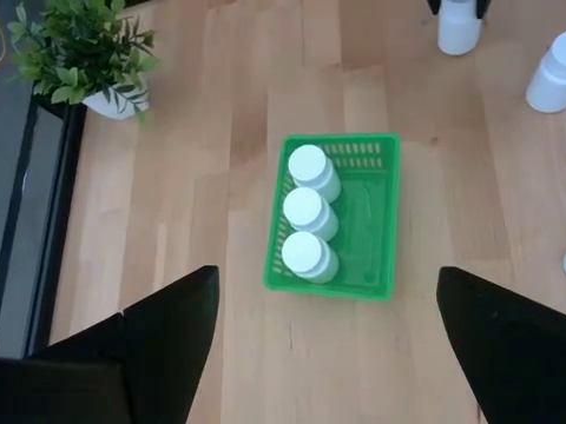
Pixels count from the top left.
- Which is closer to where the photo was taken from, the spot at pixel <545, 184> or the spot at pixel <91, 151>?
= spot at pixel <545, 184>
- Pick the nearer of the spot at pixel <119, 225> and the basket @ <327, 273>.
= basket @ <327, 273>
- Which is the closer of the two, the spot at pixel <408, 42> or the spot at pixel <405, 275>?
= spot at pixel <405, 275>
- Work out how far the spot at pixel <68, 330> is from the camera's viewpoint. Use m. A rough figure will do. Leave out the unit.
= 0.47
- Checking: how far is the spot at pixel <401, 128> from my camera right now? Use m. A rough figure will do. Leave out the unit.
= 0.41
